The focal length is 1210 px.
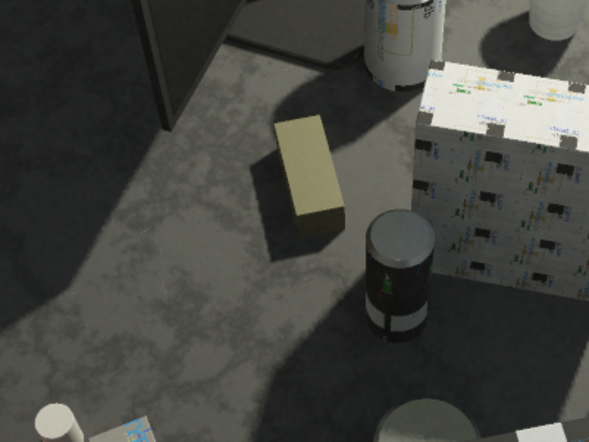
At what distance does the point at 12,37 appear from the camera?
1226mm

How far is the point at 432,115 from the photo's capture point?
34.79 inches

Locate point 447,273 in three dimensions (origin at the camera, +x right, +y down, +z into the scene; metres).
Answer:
(0.133, 0.046, 1.049)

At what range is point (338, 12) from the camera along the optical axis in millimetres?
1209

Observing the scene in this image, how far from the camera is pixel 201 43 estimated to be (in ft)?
3.297

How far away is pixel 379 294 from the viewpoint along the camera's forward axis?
95.4 centimetres

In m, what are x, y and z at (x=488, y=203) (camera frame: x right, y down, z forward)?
(0.152, -0.014, 0.943)

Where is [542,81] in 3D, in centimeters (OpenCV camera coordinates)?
(18.5, -10.4, 89.5)

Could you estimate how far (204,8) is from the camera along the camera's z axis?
38.88 inches

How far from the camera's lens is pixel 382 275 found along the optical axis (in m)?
0.926

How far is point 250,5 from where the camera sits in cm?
122.0

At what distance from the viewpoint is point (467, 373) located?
1000 mm
